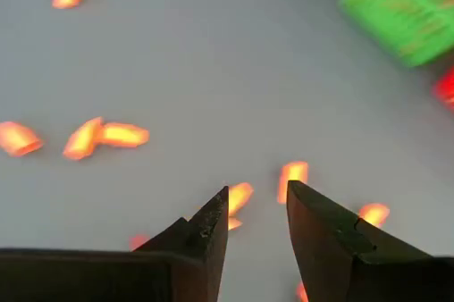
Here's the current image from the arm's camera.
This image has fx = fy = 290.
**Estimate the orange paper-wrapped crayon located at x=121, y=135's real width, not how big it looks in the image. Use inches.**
About 0.6 in.

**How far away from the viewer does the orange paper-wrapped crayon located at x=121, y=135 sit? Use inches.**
About 7.2 in.

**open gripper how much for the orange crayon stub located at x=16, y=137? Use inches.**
About 0.7 in.

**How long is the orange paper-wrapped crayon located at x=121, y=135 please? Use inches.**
About 1.1 in.

